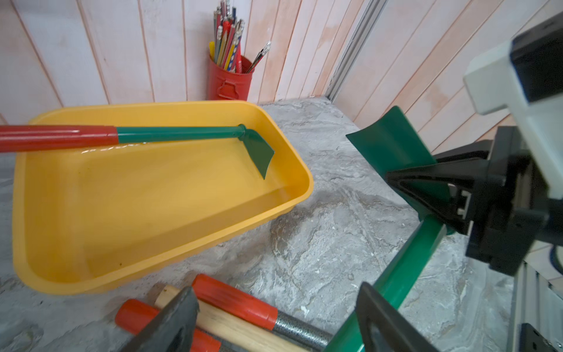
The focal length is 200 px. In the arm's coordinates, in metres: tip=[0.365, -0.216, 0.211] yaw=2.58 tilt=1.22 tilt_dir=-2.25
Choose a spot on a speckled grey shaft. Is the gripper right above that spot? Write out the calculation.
Speckled grey shaft: at (290, 326)
Where the gripper would land: (231, 337)
Gap right in the picture ≈ 0.071 m
Gap up in the picture ≈ 0.011 m
Picture right, in the arm's axes = (cos(yaw), sin(yaw)) = (cos(2.58), sin(2.58)) = (-0.846, 0.533)
Picture up, in the arm's axes = (-sin(yaw), cos(yaw)) = (-0.533, -0.846)
Move = gap right × picture right + gap up × picture up = 0.071 × (-0.846, 0.533) + 0.011 × (-0.533, -0.846) = (-0.066, 0.029) m
Target = tip + move = (0.365, -0.216) + (-0.066, 0.029) = (0.299, -0.187) m
Distance to move = √((-0.066)² + 0.029²) = 0.072 m
Lined up (within 0.02 m)? 0.072 ≥ 0.02, so no
